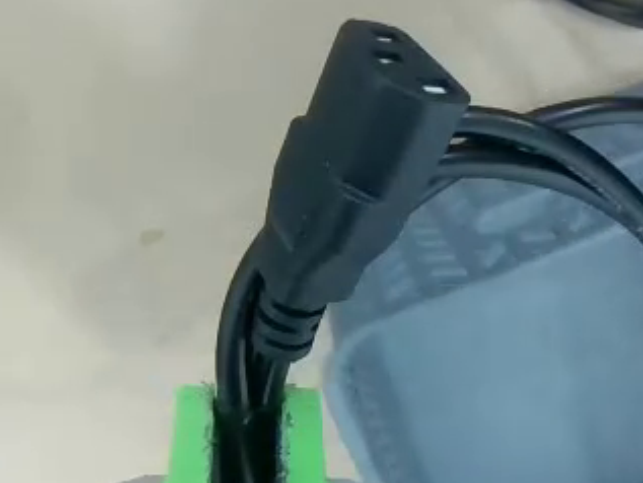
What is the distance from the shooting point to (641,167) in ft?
0.849

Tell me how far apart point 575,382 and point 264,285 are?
1.109ft

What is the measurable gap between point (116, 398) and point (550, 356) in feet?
0.794

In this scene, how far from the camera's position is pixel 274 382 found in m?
0.131

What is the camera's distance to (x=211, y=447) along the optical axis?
12.4 centimetres

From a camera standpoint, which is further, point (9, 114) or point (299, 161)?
point (9, 114)

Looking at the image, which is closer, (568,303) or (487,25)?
(487,25)

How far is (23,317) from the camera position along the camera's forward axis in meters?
0.356

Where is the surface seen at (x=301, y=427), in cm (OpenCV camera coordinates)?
(-0.4, 3.2, 12.6)

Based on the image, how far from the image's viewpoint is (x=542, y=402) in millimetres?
416

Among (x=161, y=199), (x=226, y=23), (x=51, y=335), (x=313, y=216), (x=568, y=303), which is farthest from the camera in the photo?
(x=568, y=303)

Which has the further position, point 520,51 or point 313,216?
point 520,51

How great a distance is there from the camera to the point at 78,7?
29.4 centimetres

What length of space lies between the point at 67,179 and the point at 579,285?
0.876 feet

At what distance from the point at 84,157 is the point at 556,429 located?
312 millimetres

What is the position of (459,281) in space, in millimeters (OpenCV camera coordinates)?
(44, 13, 234)

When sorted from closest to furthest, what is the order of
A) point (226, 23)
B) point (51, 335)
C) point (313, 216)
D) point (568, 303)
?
point (313, 216)
point (226, 23)
point (51, 335)
point (568, 303)

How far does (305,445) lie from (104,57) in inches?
9.26

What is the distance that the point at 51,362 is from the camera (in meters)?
0.369

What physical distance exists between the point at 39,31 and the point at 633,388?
383 millimetres

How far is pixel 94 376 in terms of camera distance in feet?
1.235

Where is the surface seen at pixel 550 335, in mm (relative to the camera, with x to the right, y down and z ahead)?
(127, 52, 394)

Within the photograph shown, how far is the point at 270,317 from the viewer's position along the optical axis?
12.3cm
